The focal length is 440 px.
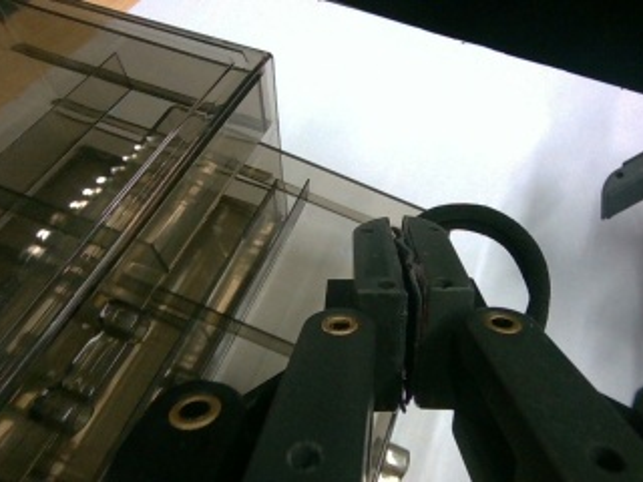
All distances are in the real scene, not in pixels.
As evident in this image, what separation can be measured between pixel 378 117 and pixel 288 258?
0.122 meters

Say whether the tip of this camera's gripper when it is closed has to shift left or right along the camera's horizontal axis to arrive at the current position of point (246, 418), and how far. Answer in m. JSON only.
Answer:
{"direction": "left", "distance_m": 0.029}

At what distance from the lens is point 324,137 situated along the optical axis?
27.9cm

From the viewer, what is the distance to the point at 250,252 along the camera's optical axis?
0.206 meters

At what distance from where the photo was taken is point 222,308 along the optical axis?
20.2 cm

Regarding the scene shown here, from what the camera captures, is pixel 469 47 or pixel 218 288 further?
pixel 469 47

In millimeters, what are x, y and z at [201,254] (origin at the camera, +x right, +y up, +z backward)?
(-44, -5, -166)

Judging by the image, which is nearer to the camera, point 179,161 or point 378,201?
point 179,161

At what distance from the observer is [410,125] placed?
286 mm

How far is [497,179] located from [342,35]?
0.553ft

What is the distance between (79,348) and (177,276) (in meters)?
0.043

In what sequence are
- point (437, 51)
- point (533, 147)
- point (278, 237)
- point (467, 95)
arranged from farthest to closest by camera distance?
point (437, 51), point (467, 95), point (533, 147), point (278, 237)

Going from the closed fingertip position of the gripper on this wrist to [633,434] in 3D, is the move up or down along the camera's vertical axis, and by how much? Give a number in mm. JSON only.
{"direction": "down", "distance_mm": 16}

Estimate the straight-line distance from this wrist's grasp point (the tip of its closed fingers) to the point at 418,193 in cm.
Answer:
15.5

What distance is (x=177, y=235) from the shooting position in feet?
0.480

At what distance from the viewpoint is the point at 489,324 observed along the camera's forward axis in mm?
71

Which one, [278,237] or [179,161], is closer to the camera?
[179,161]

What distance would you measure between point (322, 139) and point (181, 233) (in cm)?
15.1

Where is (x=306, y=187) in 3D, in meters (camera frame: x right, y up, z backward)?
(-0.006, 0.024, -0.200)

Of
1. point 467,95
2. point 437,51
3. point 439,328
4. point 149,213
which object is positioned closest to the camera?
point 439,328

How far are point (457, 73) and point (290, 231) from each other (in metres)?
0.191

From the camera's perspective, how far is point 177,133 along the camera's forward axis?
143 millimetres

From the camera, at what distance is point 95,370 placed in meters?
0.118

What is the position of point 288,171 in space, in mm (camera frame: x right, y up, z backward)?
(-14, 31, -196)

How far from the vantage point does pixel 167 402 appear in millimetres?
61

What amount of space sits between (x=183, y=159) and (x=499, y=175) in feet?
0.660

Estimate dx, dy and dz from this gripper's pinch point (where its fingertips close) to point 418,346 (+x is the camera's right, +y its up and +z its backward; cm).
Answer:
(-0.1, -1.3, 3.2)
